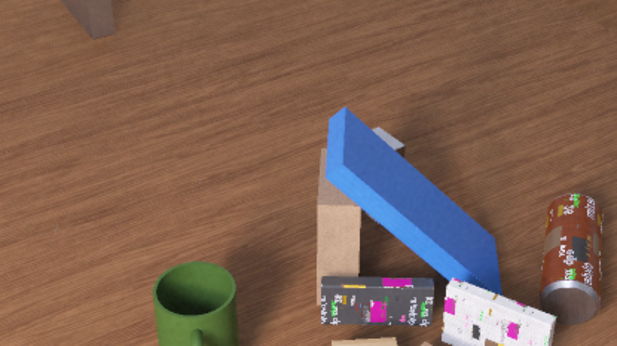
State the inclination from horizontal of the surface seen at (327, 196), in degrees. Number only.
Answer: 0
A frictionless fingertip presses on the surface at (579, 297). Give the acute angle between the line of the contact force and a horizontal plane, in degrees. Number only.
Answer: 1
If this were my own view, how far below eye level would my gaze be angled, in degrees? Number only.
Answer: 37
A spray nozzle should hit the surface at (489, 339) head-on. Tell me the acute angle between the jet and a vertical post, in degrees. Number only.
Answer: 90
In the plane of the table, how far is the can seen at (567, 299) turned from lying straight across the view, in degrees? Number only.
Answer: 77
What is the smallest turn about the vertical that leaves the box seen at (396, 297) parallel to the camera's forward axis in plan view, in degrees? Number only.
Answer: 88
